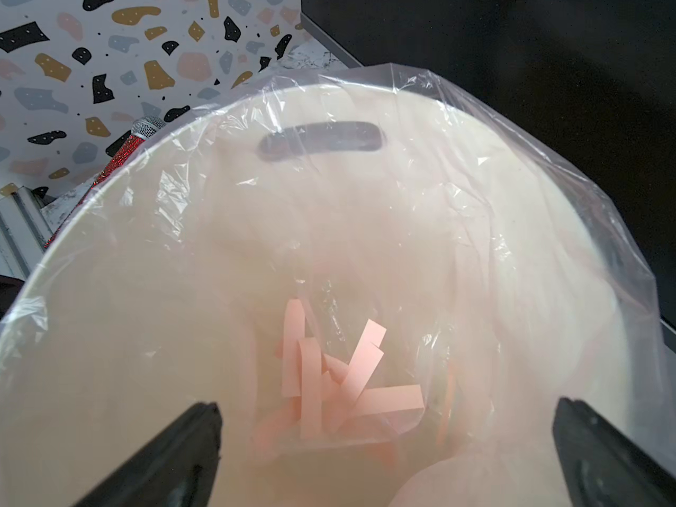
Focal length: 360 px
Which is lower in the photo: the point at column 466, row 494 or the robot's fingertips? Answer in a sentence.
In the photo, the point at column 466, row 494 appears lower than the robot's fingertips.

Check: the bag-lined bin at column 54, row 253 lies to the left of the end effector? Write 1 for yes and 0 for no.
1

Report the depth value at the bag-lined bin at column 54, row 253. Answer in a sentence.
The distance from the camera to the bag-lined bin at column 54, row 253 is 0.163 meters.

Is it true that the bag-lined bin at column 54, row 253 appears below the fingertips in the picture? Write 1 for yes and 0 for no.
0.

